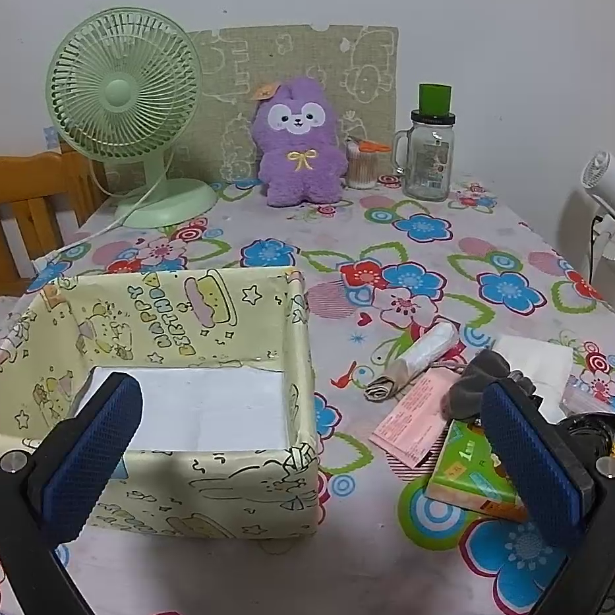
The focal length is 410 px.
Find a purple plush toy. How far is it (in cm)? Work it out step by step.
Position in the image: (292, 130)
Edges: (260, 149), (335, 137)
Size in the image = sqrt((335 - 260)^2 + (149 - 137)^2) = 76 px
True size ≈ 12.3 cm
Distance = focal length * true size / size in the image = 410 * 12.3 / 76 = 66.4 cm
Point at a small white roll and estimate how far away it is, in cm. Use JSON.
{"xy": [443, 335], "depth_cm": 32.9}
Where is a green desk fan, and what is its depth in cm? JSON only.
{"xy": [124, 73], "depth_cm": 44.0}
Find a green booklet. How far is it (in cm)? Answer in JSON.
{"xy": [468, 478], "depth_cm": 21.0}
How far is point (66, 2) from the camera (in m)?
0.549
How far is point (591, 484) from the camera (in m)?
0.056
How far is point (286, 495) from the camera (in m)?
0.168
